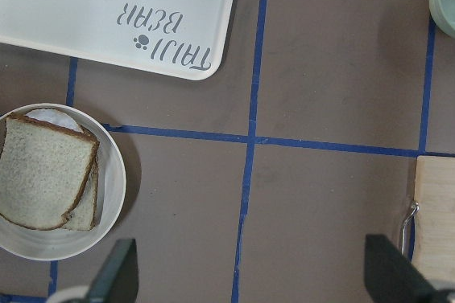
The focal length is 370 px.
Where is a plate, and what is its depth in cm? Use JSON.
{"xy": [56, 244], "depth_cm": 48.9}
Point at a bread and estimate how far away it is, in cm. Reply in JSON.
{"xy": [46, 161], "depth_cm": 45.2}
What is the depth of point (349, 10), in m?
0.509
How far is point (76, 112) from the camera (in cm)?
47.2
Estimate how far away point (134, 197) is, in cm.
50.2
